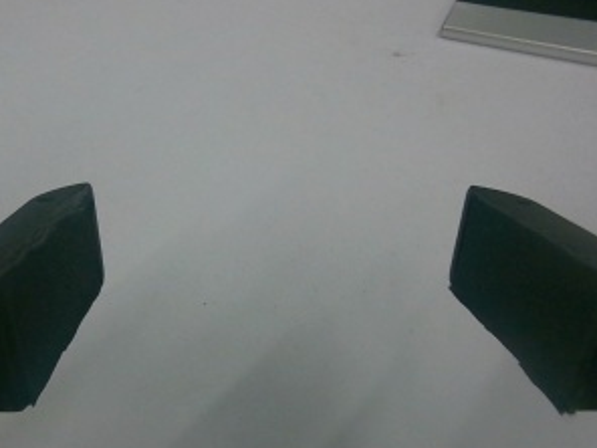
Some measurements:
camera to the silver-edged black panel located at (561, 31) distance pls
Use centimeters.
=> 25.4 cm
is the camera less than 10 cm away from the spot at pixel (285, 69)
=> No
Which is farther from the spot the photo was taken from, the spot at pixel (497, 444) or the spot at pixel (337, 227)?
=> The spot at pixel (337, 227)
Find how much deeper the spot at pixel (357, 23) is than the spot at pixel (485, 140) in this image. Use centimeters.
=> 6.3 cm
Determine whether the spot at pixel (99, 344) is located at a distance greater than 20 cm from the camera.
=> No
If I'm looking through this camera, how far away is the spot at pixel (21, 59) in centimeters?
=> 24.6 cm
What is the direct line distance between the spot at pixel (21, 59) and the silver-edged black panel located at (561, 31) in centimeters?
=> 30.9 cm
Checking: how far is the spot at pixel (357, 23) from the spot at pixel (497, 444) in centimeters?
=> 22.8 cm
